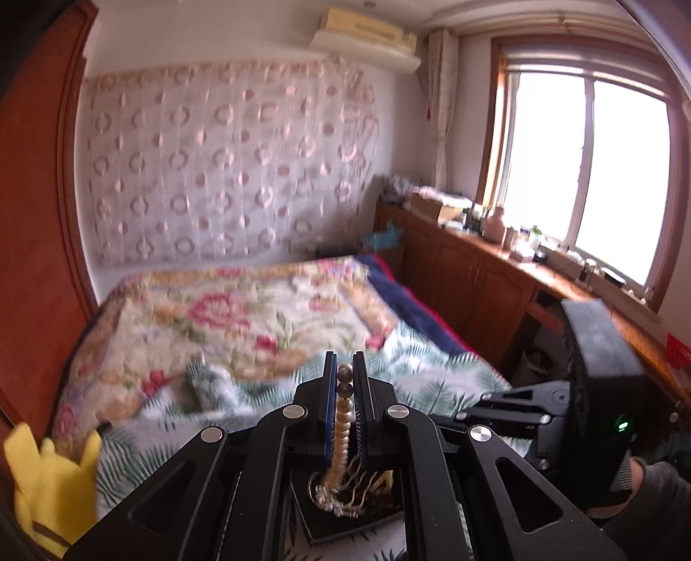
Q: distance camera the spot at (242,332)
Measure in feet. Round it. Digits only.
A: 3
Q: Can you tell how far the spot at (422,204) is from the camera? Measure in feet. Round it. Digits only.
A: 6
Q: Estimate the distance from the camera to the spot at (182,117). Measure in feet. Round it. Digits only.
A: 4
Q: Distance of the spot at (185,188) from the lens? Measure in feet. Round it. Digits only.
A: 5
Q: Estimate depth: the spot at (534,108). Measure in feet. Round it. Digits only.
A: 4
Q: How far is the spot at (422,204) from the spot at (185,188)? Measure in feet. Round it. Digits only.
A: 6
